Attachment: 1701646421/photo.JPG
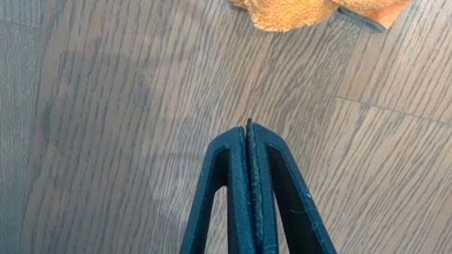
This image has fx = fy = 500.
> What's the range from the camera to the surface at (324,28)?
I'd estimate 40.9 cm.
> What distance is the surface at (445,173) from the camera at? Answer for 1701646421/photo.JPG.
About 45.9 cm.
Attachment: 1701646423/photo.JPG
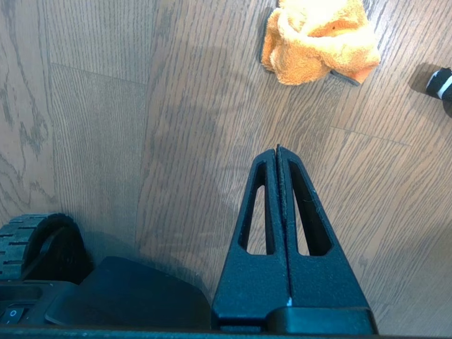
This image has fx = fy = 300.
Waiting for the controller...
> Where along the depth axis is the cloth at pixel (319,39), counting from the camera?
It's 29.9 cm away.
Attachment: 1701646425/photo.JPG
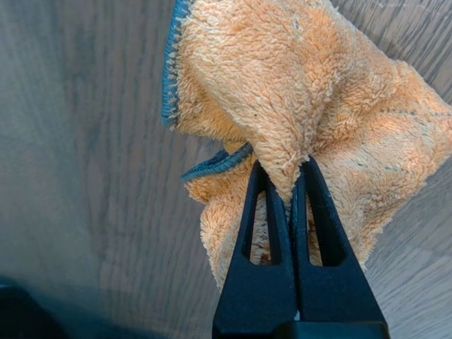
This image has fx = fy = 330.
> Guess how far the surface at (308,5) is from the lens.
The depth is 10.6 cm.
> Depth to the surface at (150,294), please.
Roughly 37.4 cm.
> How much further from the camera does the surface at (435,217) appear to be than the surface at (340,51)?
Close to 10.4 cm.
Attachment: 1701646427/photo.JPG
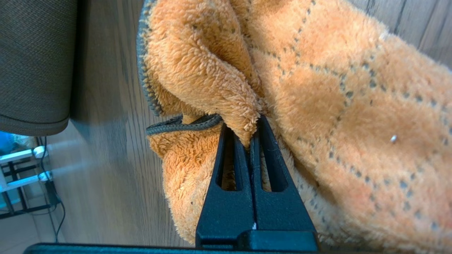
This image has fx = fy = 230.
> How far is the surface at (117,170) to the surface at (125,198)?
Somewhere around 3.8 cm.
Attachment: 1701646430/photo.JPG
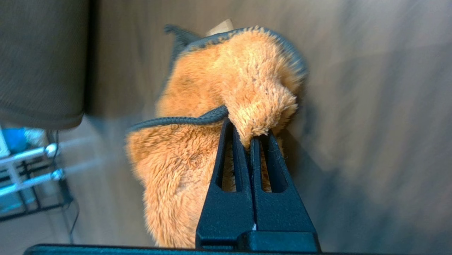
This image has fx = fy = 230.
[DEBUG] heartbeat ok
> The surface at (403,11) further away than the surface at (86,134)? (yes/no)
No.
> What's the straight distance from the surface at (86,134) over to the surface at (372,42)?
Looks like 55.5 cm.
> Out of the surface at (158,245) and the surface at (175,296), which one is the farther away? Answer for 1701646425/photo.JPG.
The surface at (175,296) is more distant.
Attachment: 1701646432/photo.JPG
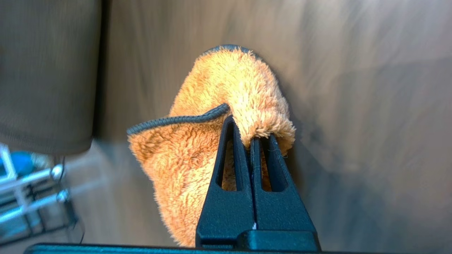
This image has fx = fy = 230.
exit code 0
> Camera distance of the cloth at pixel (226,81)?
Roughly 13.8 cm from the viewpoint.
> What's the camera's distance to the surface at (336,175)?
Depth: 13.4 cm.
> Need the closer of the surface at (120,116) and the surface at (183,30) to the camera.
The surface at (183,30), by the look of it.
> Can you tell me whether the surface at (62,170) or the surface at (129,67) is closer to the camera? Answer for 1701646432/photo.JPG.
The nearer one is the surface at (129,67).
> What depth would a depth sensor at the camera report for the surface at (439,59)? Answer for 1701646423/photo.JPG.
Somewhere near 35.6 cm.
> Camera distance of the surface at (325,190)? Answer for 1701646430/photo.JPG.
13.3 cm, roughly.
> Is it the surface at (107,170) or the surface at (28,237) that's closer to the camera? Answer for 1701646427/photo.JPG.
The surface at (107,170) is closer to the camera.
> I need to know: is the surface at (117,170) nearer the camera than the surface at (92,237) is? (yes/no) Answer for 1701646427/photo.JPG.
Yes.
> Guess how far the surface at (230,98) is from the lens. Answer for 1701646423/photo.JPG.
Close to 41.2 cm.
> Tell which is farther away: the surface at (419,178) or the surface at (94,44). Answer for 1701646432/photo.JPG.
The surface at (94,44) sits farther back.
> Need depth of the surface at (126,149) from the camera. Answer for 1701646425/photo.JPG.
Around 23.5 cm.
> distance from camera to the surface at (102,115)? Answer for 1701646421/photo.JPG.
44.0 cm from the camera.
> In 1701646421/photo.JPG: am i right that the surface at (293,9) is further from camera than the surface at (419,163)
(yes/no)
No.
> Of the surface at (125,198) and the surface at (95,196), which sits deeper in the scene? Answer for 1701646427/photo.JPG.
The surface at (95,196), by depth.
